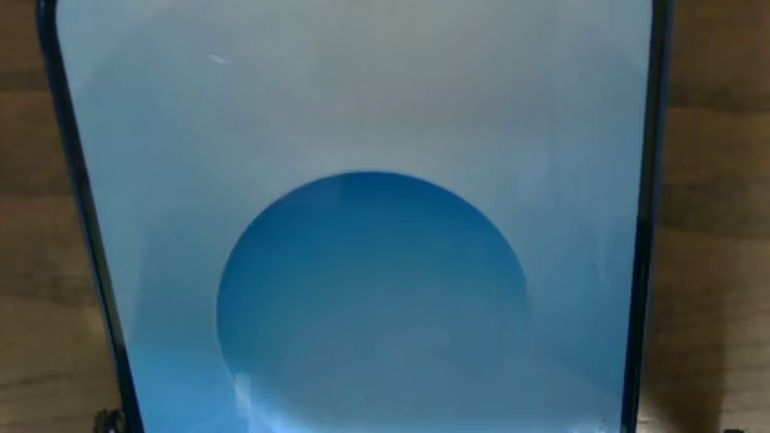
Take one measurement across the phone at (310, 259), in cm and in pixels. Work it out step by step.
Real size ≈ 7.5 cm
Opposite edges: (92, 259), (648, 259)
Apparent size = 648 - 92 = 556 px
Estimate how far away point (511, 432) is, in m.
0.088
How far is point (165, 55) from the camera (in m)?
0.070
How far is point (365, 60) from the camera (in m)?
0.070
